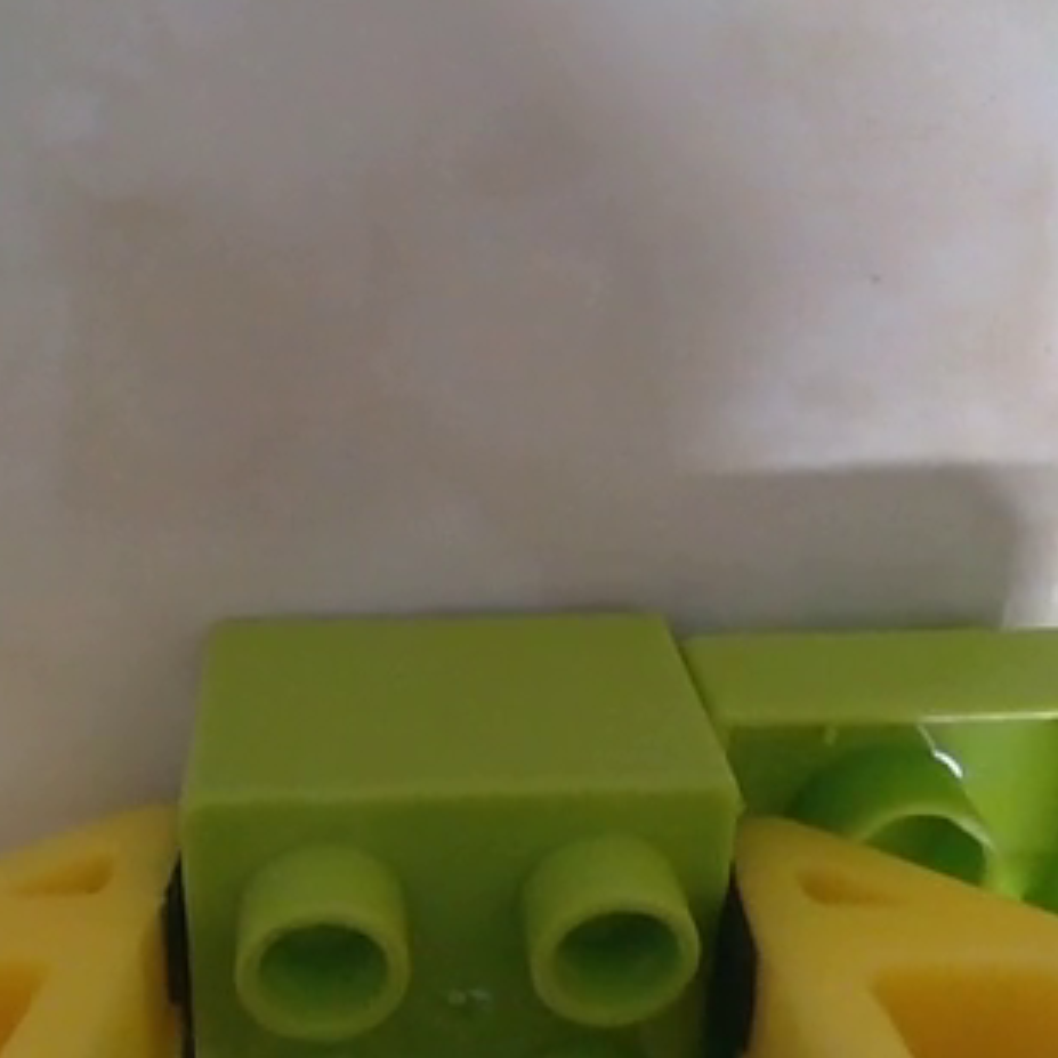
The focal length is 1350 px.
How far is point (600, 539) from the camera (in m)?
0.093
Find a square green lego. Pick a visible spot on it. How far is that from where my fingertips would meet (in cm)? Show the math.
Where the fingertips would meet: pixel (457, 882), depth ~ 9.4 cm
Square green lego: pixel (457, 826), depth ~ 7.5 cm
Ahead = object depth - fingertip depth = 7.5 - 9.4 = -1.9 cm
Right of the fingertips ~ 0.0 cm
Down from the fingertips ~ -1.0 cm
Total distance = sqrt(ahead**2 + right**2 + down**2) = sqrt((-1.9)**2 + 0.0**2 + (-1.0)**2) = 2.1 cm
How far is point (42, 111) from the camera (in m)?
0.077
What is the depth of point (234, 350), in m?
0.084
